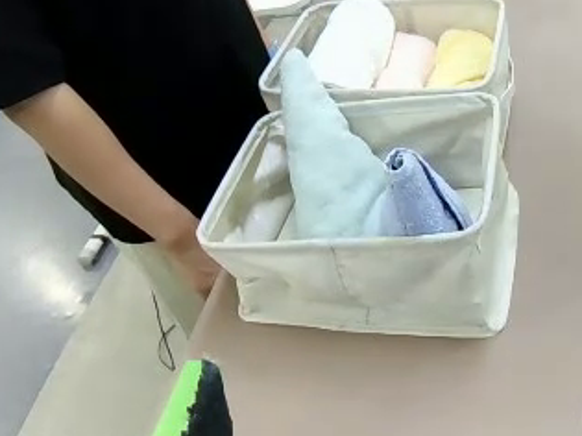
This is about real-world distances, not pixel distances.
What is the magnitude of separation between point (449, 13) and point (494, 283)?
1.367 feet

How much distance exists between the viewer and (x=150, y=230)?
0.832m

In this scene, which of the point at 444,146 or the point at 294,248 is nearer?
the point at 294,248

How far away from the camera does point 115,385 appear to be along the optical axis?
184.8 centimetres

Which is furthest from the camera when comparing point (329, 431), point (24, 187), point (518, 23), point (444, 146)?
point (24, 187)

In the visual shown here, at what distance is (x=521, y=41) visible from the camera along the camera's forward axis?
959 millimetres

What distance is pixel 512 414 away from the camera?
1.773 ft

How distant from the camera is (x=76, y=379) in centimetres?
190.2

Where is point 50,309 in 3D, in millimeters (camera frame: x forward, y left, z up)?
(2171, 820, -310)

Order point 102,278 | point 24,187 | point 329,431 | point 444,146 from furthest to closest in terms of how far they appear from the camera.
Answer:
1. point 24,187
2. point 102,278
3. point 444,146
4. point 329,431

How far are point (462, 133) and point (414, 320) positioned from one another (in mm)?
219

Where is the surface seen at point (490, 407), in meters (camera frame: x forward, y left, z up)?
(0.552, -0.170, -0.167)

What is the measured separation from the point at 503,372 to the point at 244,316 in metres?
0.272

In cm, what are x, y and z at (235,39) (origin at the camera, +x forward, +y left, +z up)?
(86.1, 7.7, 23.3)

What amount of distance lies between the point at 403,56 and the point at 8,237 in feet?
7.074

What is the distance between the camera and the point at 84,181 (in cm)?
76.5

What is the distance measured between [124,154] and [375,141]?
29.3cm

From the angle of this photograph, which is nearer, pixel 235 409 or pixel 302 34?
pixel 235 409

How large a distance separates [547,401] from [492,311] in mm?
104

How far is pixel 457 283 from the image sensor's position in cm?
56.2

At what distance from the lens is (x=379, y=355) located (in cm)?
62.5

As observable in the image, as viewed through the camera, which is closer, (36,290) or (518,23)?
(518,23)

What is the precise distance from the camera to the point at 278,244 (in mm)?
593
